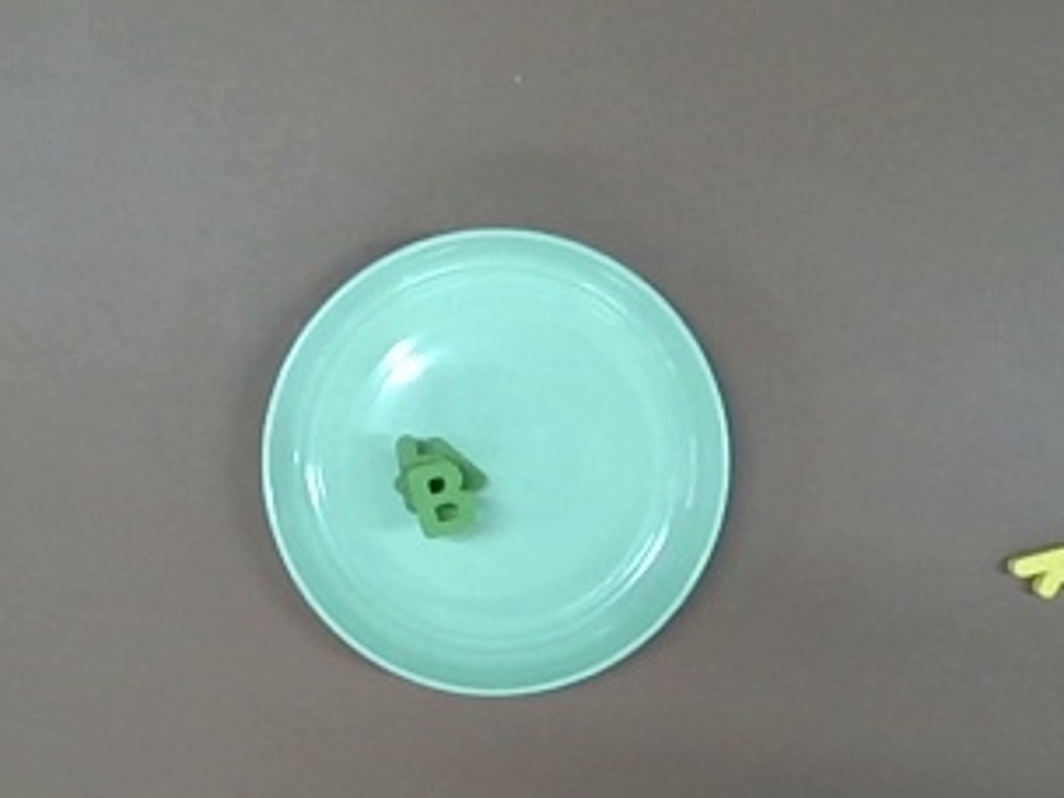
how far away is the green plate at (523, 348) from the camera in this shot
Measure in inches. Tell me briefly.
From the viewpoint of this photo, the green plate at (523, 348) is 23.5 inches away.

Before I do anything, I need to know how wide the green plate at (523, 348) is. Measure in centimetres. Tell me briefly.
From the image, the width of the green plate at (523, 348) is estimated at 19.8 centimetres.

